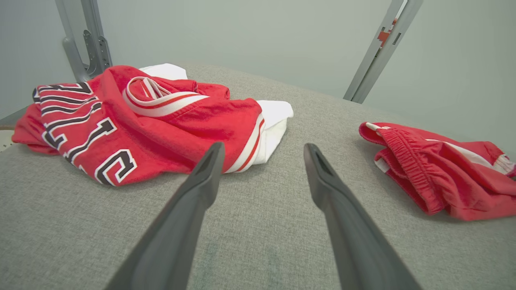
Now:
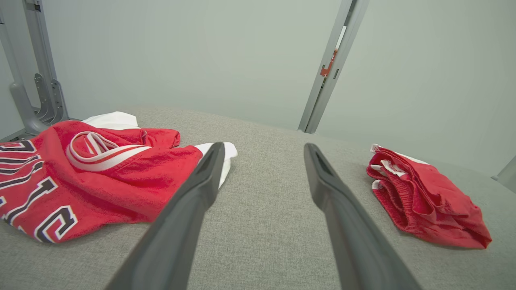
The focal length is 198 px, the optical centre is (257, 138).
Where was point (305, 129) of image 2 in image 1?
[351, 102]
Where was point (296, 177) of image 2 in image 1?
[356, 147]
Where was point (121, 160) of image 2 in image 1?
[181, 106]
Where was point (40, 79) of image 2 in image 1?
[89, 36]
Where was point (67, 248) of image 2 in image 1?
[126, 192]
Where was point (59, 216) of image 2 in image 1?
[119, 159]
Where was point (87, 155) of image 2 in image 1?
[145, 99]
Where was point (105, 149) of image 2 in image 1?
[161, 96]
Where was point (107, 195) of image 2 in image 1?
[167, 141]
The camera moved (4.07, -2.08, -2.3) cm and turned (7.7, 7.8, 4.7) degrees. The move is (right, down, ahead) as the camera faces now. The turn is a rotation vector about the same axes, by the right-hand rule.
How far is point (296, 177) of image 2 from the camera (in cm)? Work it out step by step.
Match in image 1: (356, 147)
Lens distortion: small
Without the rotation = (356, 147) rotated by (-7.7, -7.8, -4.7) degrees = (327, 166)
Shift in x = 327 − 296 = 31 px
Pixels from centre = 327 − 257 = 70 px
Depth = (focal length × move right − pixels from centre × move ahead) ÷ shift = (198 × 4.07 − 70 × (-2.3)) ÷ 31 = (805.86 − (-161)) ÷ 31 = 966.86 ÷ 31 = 31.2 cm
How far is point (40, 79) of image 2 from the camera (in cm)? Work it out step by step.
Match in image 1: (89, 36)
Lens distortion: too large to triangulate
Estimated depth ≈ 74.0 cm
